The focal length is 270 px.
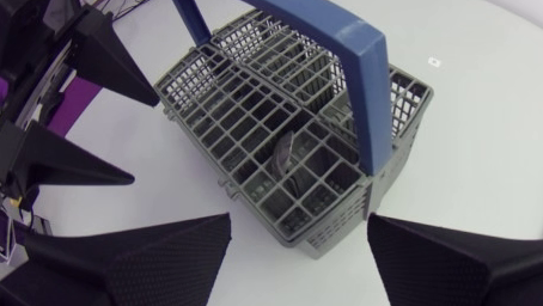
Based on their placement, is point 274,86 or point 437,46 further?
point 437,46

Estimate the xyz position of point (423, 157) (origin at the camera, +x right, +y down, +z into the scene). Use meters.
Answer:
(0.165, 0.005, 0.264)

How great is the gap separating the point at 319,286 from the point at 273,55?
0.717 ft

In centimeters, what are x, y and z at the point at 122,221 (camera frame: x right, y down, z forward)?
(-21.6, 9.8, 34.2)

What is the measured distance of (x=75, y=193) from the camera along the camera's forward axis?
0.406 m

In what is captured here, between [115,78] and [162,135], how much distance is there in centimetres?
22.7

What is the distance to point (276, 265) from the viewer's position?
258 mm

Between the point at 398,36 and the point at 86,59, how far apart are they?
0.403m

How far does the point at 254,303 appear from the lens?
24.5 centimetres

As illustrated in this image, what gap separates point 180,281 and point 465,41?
464mm

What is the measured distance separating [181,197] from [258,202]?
20.1 centimetres

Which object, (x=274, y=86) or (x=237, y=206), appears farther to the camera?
(x=237, y=206)

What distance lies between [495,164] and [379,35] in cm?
26.4

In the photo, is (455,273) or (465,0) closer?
(455,273)

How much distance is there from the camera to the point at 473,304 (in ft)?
0.131

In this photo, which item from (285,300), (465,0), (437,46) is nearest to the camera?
(285,300)

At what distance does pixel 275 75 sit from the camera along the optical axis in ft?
0.692

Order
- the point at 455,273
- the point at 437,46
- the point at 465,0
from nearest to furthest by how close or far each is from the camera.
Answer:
the point at 455,273
the point at 437,46
the point at 465,0

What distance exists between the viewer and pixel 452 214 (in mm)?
226

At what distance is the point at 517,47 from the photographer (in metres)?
0.285

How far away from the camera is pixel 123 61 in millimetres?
167

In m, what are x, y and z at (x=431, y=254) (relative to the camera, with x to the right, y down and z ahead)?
(0.041, 0.027, 0.059)

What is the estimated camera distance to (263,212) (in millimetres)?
159
